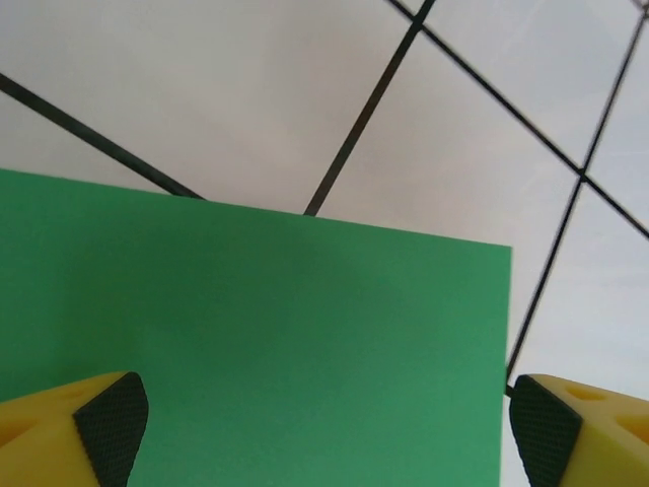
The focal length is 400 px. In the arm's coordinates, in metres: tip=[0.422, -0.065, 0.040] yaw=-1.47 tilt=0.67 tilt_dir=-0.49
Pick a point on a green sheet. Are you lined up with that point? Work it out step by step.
Green sheet: at (309, 352)
Going straight down, the gripper lands at: (285, 364)
Gap right in the image ≈ 0.008 m
Gap up in the image ≈ 0.003 m
Image right, in the arm's axes = (cos(yaw), sin(yaw)) = (cos(-1.47), sin(-1.47)) = (0.101, -0.995)
Image up, in the arm's axes = (-sin(yaw), cos(yaw)) = (0.995, 0.101)
Move = gap right · image right + gap up · image up = 0.008 · (0.101, -0.995) + 0.003 · (0.995, 0.101) = (0.004, -0.008) m
Goal = tip + move = (0.422, -0.065) + (0.004, -0.008) = (0.426, -0.073) m
Distance to move = √(0.004² + (-0.008)²) = 0.009 m
Lined up (within 0.02 m)? 0.009 < 0.02, so yes
